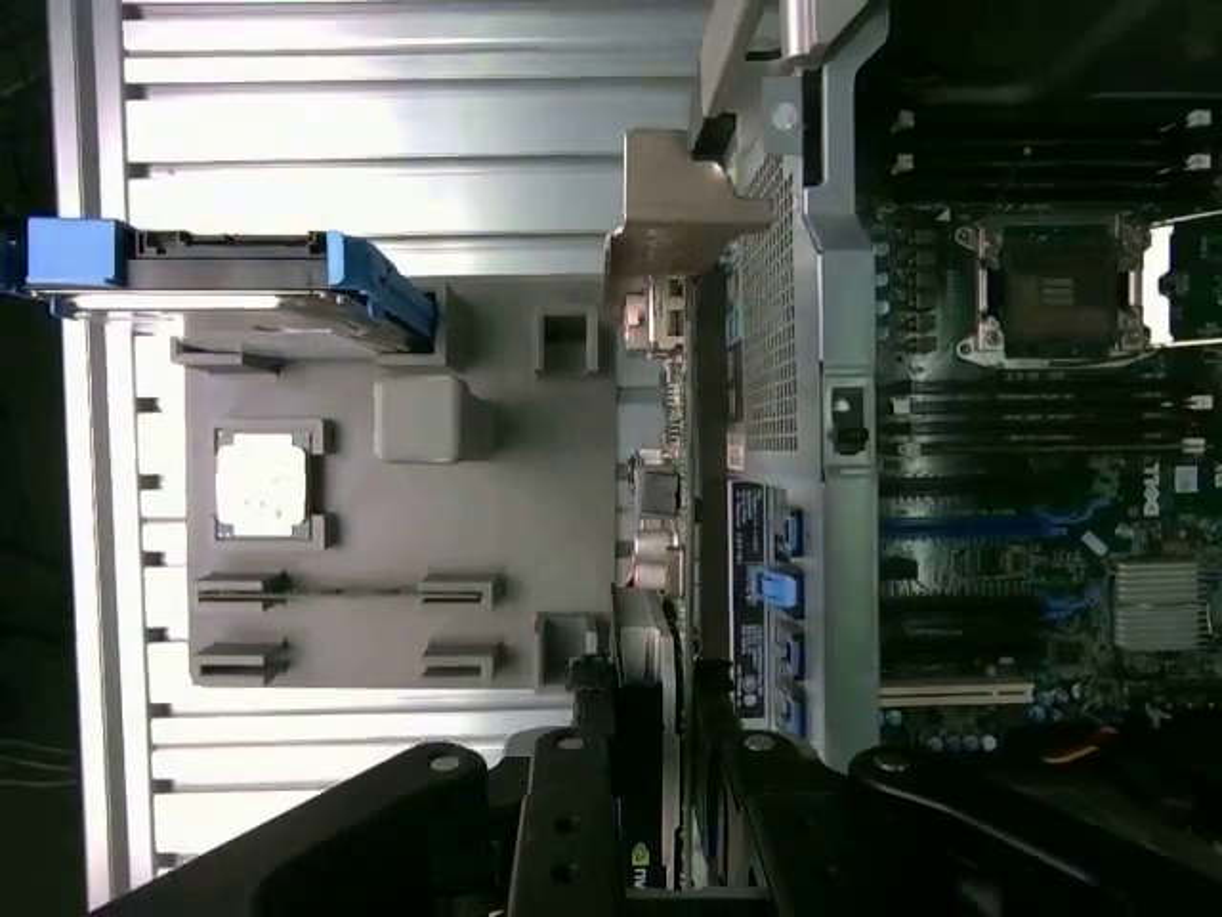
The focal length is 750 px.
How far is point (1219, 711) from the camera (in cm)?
37.8
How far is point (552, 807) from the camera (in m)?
0.089
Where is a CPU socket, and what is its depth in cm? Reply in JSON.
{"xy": [1058, 281], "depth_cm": 36.9}
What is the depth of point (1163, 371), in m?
0.372
